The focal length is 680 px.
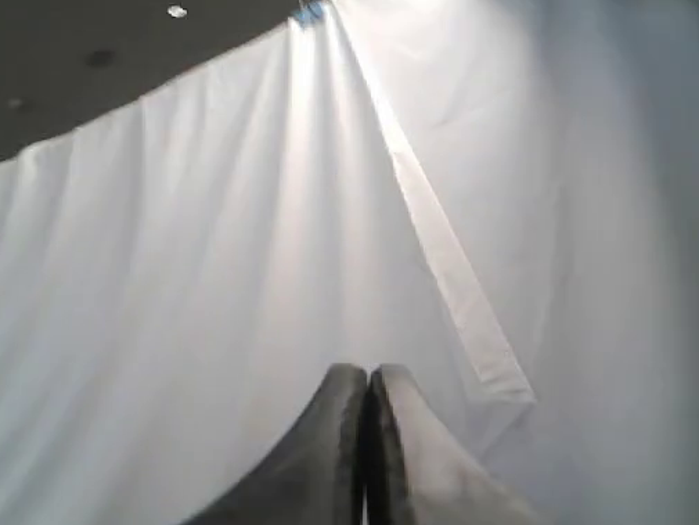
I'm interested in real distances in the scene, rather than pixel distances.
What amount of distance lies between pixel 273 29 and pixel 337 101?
0.175 metres

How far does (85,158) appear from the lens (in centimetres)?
127.7

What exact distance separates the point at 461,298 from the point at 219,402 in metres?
0.452

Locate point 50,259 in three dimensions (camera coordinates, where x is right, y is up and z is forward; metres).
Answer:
(-0.549, 0.005, 1.270)

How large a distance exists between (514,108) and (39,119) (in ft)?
2.774

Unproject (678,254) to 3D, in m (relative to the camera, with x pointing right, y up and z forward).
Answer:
(0.516, 0.013, 1.068)

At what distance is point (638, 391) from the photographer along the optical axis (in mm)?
1072

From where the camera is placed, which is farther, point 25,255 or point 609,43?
point 25,255

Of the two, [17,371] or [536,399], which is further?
[17,371]

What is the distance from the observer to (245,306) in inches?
46.51

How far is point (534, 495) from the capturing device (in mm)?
1099

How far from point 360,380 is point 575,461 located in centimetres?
108.4

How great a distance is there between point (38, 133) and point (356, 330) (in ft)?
2.303

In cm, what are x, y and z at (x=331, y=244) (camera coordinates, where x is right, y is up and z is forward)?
(-3.1, 3.1, 116.0)

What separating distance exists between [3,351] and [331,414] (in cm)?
134.7

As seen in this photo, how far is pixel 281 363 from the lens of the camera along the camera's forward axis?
1.165 m

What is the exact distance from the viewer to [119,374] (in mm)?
1224

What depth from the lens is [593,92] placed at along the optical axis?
110.3 centimetres

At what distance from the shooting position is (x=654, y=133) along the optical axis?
1.081m

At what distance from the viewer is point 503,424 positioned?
43.61 inches

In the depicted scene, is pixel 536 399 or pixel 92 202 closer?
pixel 536 399
